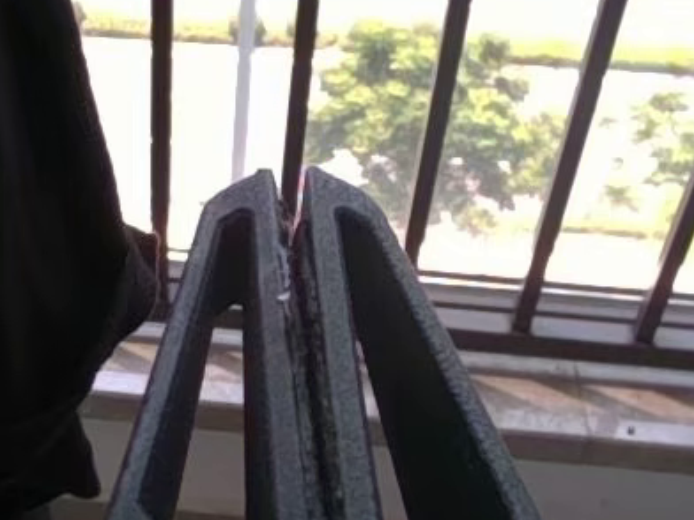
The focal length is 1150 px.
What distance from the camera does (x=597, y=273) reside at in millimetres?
1252

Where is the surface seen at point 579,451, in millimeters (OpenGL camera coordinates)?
(223, -190, -1193)

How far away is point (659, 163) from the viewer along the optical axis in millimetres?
1156

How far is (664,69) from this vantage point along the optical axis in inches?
43.05

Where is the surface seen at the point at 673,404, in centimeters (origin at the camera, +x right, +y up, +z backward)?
(32.5, -14.7, -124.2)

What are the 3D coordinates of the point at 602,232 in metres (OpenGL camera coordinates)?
(0.249, 0.028, -1.216)

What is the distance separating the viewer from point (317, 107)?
44.51 inches

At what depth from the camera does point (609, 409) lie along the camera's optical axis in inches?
47.91

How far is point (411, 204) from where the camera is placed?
3.880 feet

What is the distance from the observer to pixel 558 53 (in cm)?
108.5

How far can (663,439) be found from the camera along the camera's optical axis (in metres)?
1.19

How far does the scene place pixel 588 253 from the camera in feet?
4.05
